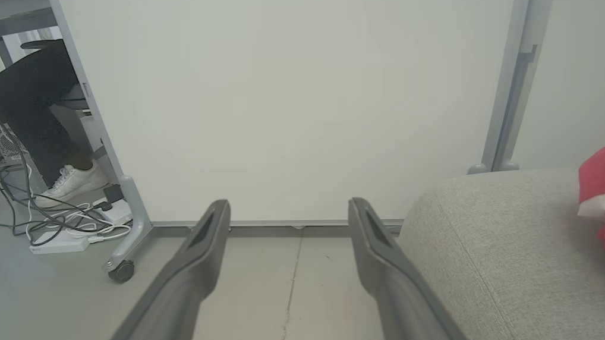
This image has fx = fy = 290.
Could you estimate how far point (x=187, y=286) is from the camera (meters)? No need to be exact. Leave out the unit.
0.07
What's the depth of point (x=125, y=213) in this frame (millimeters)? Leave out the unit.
993
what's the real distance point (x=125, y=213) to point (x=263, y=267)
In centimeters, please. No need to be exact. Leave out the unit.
59
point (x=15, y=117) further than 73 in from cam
no
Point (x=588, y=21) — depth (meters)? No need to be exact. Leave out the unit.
0.55
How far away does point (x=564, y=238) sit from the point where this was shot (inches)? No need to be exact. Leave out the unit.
11
